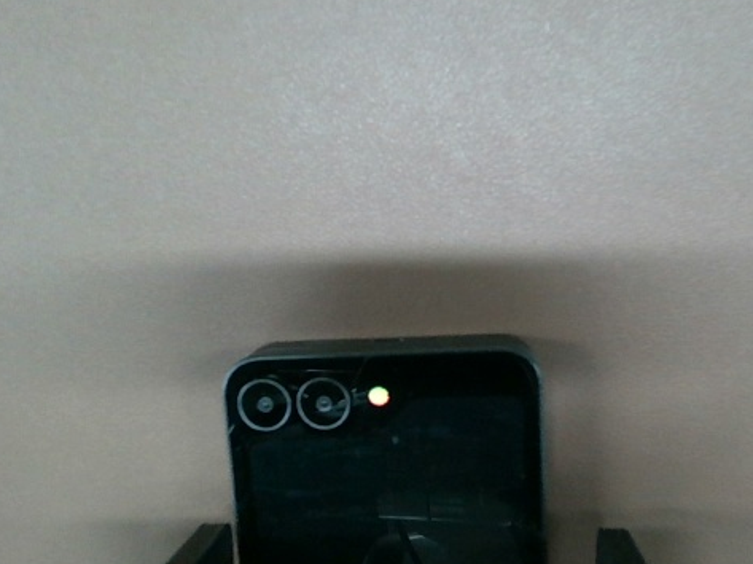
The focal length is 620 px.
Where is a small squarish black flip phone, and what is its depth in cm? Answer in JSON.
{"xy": [389, 510], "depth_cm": 13.5}
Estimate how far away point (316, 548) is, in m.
0.137
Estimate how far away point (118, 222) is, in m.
0.145
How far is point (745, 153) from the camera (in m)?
0.140
